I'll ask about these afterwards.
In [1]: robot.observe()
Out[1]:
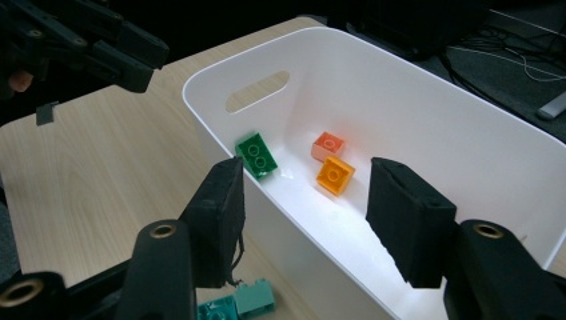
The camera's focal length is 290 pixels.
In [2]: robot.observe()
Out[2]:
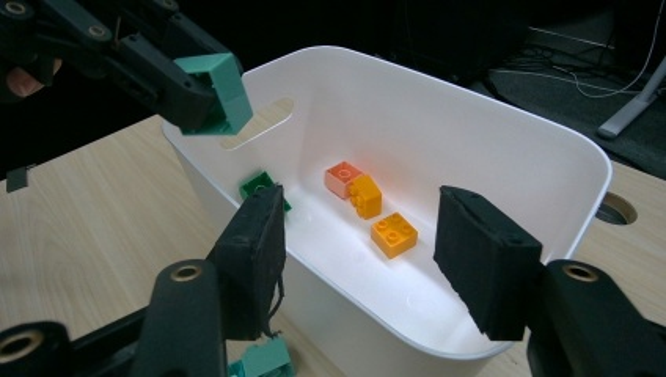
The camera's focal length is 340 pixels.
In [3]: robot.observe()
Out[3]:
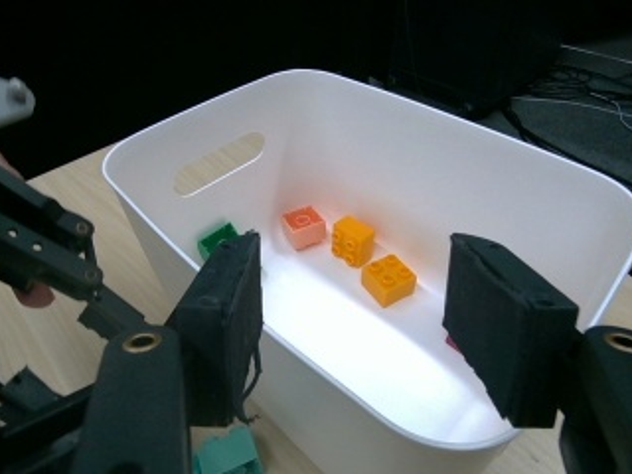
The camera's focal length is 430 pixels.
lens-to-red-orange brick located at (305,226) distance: 15 inches
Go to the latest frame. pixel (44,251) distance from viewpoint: 7 inches
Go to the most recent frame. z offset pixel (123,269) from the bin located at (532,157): 6 inches
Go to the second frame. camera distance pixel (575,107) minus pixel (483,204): 60 inches
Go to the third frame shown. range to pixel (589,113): 70 inches
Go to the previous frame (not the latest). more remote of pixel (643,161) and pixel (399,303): pixel (643,161)
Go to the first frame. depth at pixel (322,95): 14 inches
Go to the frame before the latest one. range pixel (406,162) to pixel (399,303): 5 inches
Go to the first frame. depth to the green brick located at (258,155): 13 inches
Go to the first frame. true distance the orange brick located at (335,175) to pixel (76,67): 10 inches
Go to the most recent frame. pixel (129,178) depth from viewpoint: 11 inches
